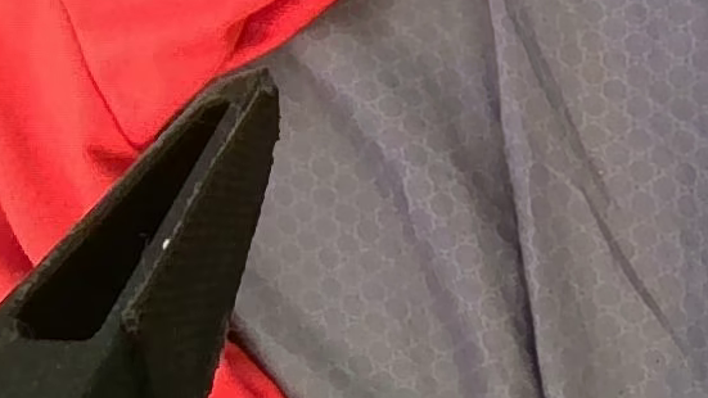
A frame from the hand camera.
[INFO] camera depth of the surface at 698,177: 8.0 in
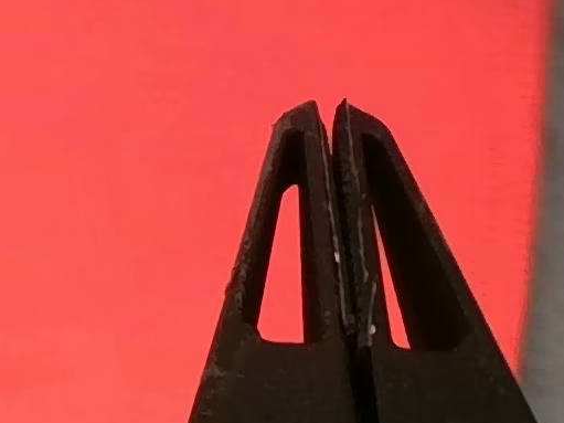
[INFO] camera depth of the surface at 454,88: 7.1 in
